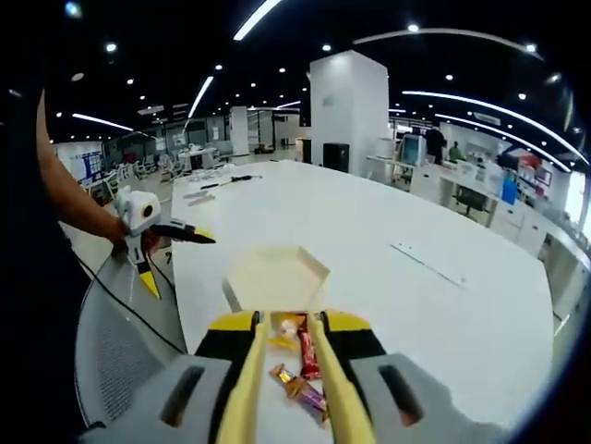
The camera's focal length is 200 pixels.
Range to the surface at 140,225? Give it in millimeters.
265 mm

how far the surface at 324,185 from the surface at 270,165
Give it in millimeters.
826 mm

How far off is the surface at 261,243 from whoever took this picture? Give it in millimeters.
556 mm

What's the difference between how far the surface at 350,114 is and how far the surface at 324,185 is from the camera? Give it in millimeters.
1421 mm

